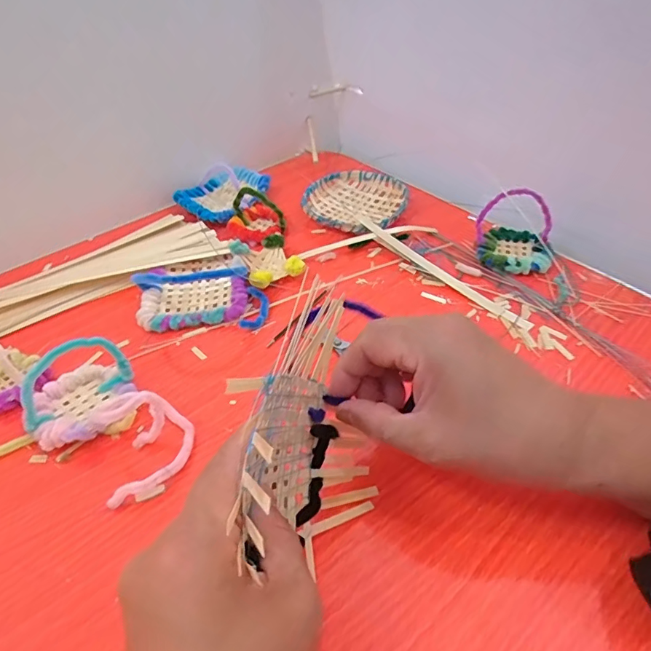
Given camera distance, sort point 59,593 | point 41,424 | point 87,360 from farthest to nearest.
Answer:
point 87,360 > point 41,424 > point 59,593

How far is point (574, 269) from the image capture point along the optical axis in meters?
0.438

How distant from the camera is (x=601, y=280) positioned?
424 millimetres

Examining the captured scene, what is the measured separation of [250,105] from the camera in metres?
0.626

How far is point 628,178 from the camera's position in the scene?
412 millimetres

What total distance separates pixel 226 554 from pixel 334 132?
1.959ft

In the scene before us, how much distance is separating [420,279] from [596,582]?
0.854ft

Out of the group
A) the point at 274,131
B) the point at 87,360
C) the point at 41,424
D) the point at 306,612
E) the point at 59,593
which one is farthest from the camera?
the point at 274,131

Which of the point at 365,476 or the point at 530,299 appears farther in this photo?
the point at 530,299

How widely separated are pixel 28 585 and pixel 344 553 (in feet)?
0.574

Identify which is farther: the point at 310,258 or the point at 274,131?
the point at 274,131

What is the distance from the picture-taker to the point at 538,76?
1.303 ft

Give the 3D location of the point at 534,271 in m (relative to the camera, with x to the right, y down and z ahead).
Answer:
(0.187, -0.049, 0.432)

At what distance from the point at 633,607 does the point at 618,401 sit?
4.11 inches

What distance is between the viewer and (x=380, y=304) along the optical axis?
42.4 centimetres

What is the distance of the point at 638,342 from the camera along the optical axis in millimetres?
373

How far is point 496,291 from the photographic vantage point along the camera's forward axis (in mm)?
418

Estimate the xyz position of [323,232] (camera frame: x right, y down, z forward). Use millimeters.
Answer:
(-2, -97, 505)

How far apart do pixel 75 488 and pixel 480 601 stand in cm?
25.0

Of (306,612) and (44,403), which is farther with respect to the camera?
(44,403)

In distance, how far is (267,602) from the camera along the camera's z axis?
16.7 cm

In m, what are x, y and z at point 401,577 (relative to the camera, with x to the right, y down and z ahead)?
(0.041, 0.135, 0.259)
